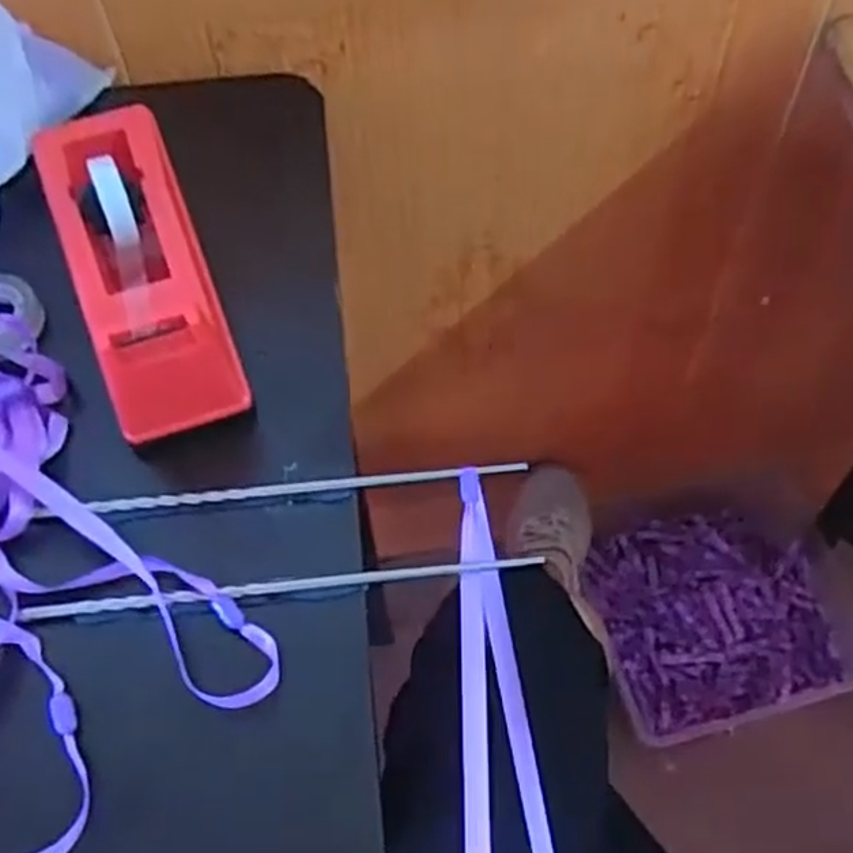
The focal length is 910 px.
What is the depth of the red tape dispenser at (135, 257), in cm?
42.6
